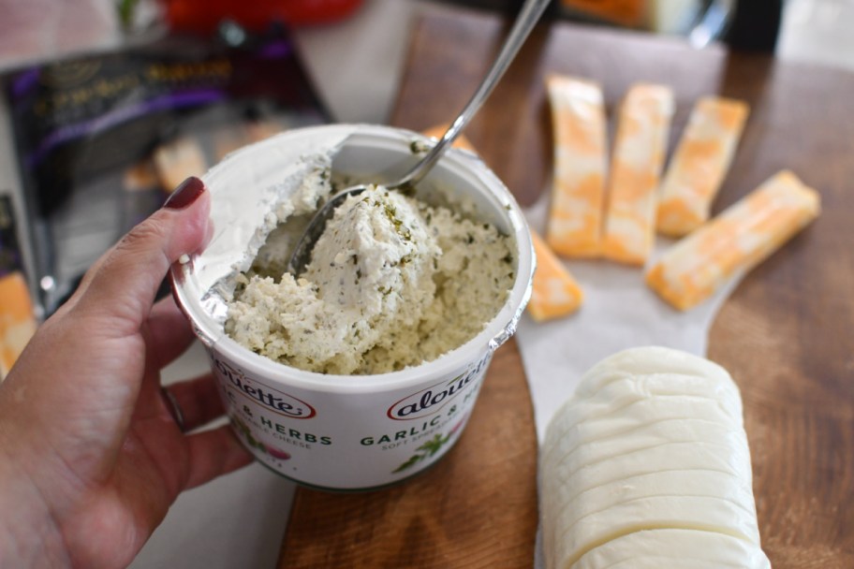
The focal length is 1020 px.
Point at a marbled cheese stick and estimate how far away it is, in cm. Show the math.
Position in the image: (578, 167)
Edges: (576, 79), (578, 256)
Span in pixels = √((578 − 576)² + (256 − 79)²) = 177 px
Physical span ≈ 7.6 cm
Distance = focal length × physical span ÷ span in pixels = 1020 × 7.6 ÷ 177 = 43.8 cm
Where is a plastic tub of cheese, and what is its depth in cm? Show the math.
Position in the image: (355, 301)
Edges: (316, 487), (389, 127)
Span in pixels = √((389 − 316)² + (487 − 127)²) = 367 px
Physical span ≈ 10.9 cm
Distance = focal length × physical span ÷ span in pixels = 1020 × 10.9 ÷ 367 = 30.3 cm
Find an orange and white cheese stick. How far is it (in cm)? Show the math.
Position in the image: (636, 174)
Edges: (625, 262), (649, 84)
Span in pixels = √((649 − 625)² + (262 − 84)²) = 180 px
Physical span ≈ 7.7 cm
Distance = focal length × physical span ÷ span in pixels = 1020 × 7.7 ÷ 180 = 43.6 cm
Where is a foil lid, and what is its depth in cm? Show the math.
Position in the image: (348, 161)
Edges: (174, 268), (511, 197)
Span in pixels = √((511 − 174)² + (268 − 197)²) = 344 px
Physical span ≈ 10.7 cm
Distance = focal length × physical span ÷ span in pixels = 1020 × 10.7 ÷ 344 = 31.7 cm
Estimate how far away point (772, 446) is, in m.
0.359
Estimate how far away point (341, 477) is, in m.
0.320
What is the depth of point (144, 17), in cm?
55.5
